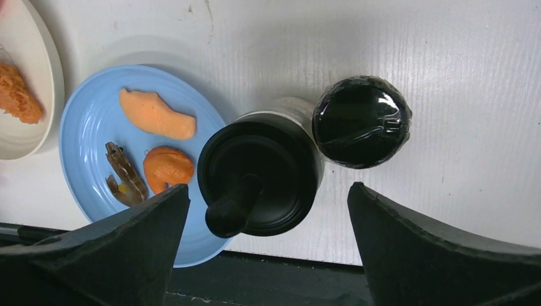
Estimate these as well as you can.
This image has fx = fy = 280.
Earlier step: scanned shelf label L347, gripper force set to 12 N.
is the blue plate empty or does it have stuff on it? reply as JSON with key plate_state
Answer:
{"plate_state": "has items on it"}
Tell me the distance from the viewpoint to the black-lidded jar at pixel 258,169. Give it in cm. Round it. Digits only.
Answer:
13
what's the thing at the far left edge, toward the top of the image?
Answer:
It's a white dish, partly cut off, with an orange-brown food-like item on it.
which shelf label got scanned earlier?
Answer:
Shelf label L347
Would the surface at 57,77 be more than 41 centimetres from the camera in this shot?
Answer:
No
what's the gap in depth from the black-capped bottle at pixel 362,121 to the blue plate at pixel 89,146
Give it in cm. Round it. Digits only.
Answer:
17
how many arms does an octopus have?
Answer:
An octopus has eight arms.
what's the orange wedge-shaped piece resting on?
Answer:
The orange wedge-shaped piece is on the blue plate.
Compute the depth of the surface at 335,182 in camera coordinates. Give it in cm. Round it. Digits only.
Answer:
24
